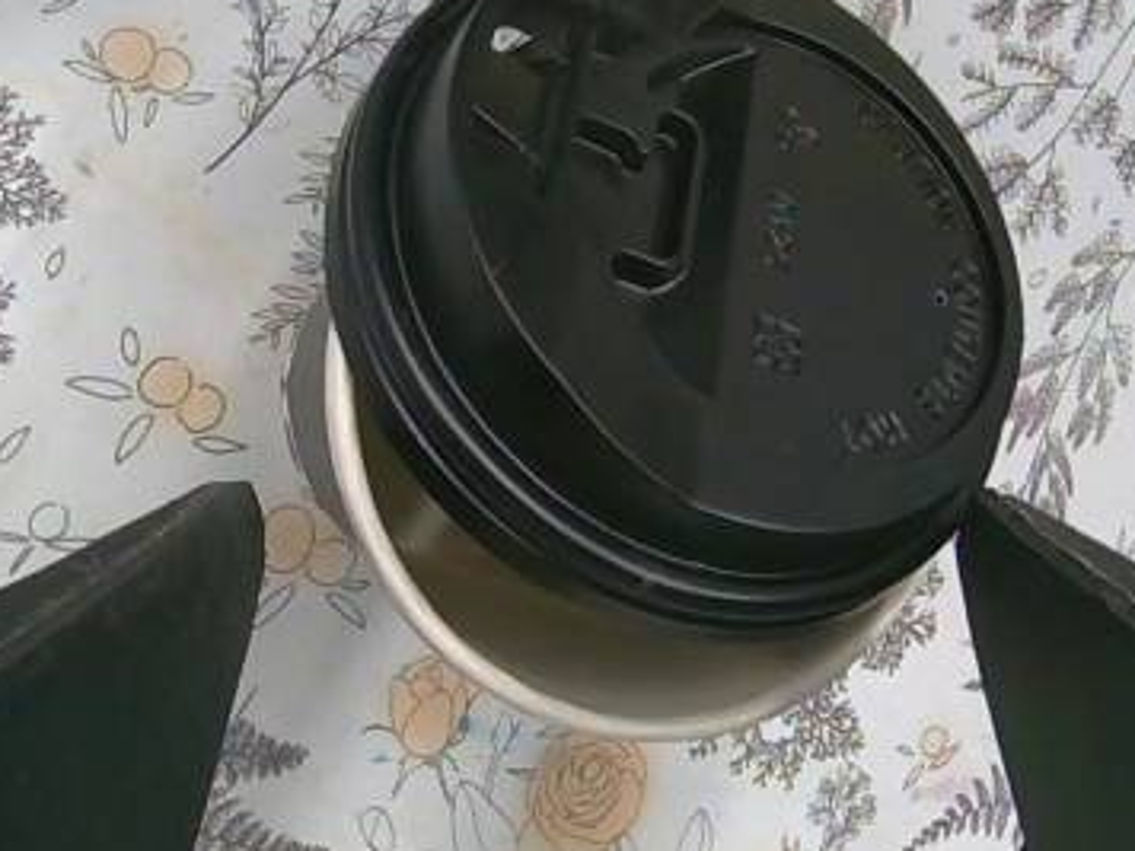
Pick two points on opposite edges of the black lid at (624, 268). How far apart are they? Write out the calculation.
Physical size: about 8.4 cm
Opposite edges: (337, 197), (1014, 366)
Size in pixels = sqrt((1014 - 337)^2 + (366 - 197)^2) = 698 px
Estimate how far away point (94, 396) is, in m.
0.224
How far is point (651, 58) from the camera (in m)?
0.145
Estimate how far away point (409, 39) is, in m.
0.139
